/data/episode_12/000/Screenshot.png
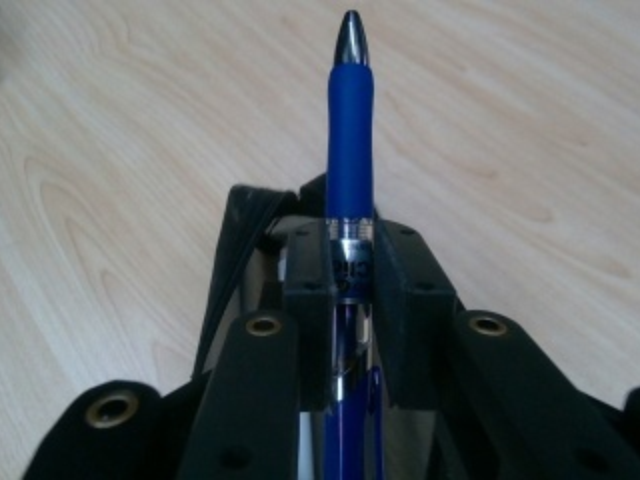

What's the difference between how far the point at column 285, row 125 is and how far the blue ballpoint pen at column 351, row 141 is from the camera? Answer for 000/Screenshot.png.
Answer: By about 18.8 cm.
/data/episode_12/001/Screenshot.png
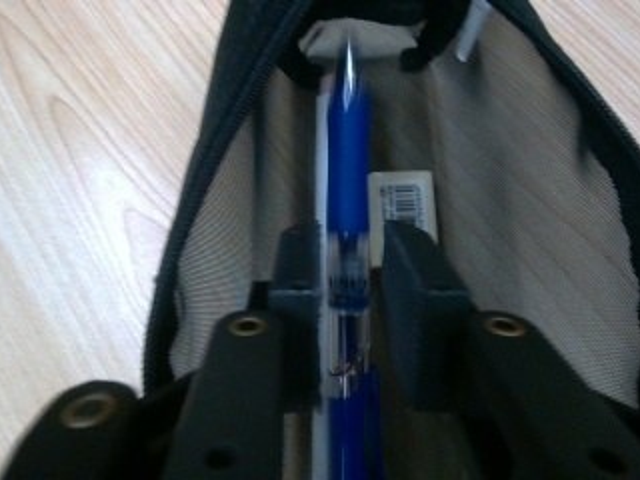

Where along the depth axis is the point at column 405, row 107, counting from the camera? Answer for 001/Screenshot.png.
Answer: It's 16.5 cm away.
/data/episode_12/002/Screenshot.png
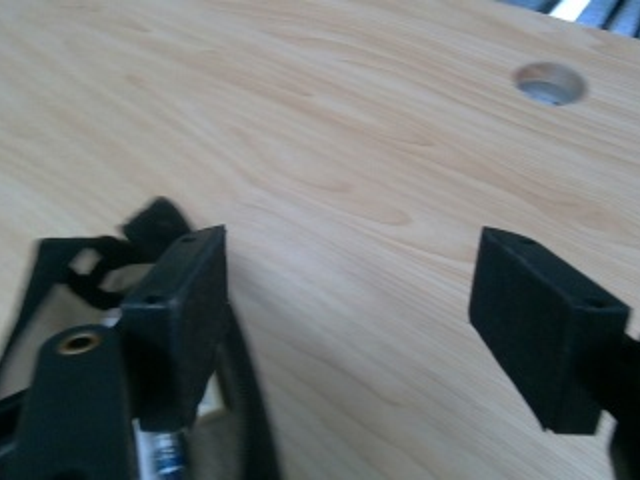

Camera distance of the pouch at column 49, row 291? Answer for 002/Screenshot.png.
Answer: The camera is 16.3 cm from the pouch at column 49, row 291.
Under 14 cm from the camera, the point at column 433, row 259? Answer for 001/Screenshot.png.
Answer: Yes.
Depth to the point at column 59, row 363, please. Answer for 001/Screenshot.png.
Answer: Maybe 15.3 cm.
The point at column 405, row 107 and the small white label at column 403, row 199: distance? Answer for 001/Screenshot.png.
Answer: They're about 4.4 cm apart.
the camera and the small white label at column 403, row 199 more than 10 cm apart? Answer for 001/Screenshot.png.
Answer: Yes.
